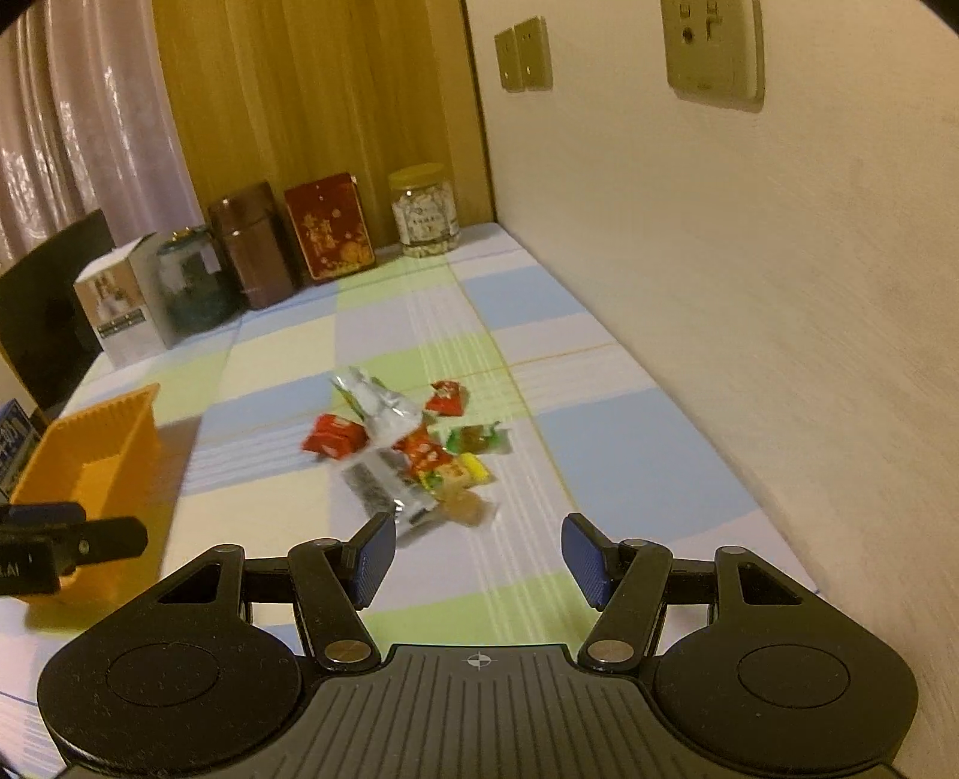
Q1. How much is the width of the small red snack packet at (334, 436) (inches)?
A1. 1.3 inches.

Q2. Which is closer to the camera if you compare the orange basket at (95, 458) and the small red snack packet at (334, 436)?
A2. The small red snack packet.

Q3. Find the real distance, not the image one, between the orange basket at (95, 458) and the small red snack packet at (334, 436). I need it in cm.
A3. 38.0 centimeters.

